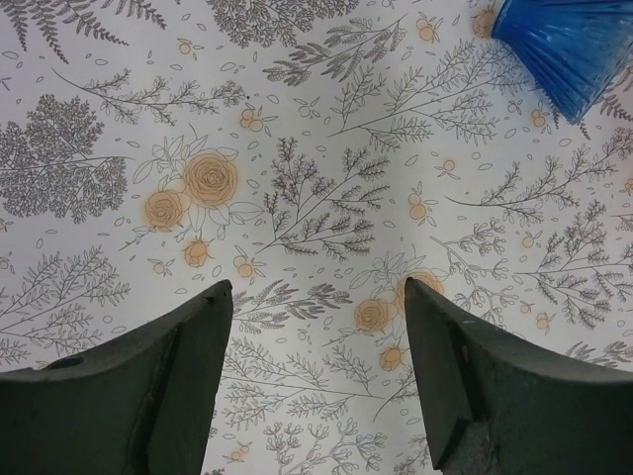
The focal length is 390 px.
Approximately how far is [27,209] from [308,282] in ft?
0.690

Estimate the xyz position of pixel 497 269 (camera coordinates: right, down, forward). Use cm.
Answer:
(13.9, 2.5, 30.7)

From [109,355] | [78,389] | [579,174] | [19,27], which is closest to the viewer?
[78,389]

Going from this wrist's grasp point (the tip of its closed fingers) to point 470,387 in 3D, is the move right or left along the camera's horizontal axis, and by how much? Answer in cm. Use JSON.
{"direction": "right", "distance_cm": 3.5}

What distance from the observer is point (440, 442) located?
0.105 meters

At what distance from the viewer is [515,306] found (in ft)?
1.024

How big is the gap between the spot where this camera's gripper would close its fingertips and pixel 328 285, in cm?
15.1

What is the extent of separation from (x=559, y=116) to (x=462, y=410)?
29.1 centimetres

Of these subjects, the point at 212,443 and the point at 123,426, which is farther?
the point at 212,443

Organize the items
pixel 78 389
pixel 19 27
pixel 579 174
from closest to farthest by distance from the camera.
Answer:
pixel 78 389
pixel 19 27
pixel 579 174

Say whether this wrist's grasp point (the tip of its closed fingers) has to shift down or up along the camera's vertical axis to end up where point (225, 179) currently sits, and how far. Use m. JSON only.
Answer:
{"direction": "up", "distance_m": 0.063}

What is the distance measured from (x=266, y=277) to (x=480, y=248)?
0.168 meters

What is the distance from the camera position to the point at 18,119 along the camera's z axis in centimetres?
26.9

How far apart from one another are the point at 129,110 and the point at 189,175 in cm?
6.2

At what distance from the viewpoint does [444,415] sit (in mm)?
102

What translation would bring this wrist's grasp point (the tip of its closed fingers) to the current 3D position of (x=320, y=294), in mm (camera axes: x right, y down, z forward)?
(1, 23, 150)

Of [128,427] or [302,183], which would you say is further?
[302,183]

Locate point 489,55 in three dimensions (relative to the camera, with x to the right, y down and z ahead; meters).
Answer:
(0.125, -0.137, 0.288)

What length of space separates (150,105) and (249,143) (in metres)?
0.075

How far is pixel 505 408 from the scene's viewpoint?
0.224 feet

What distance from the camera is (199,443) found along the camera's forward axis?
0.110 m

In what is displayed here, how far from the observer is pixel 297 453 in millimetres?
313

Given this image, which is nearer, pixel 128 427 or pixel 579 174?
pixel 128 427

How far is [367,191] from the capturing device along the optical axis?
0.293 meters

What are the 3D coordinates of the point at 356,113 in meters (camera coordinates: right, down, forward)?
(0.025, -0.092, 0.286)

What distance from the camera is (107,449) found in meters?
0.065

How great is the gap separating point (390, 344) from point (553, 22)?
270 millimetres
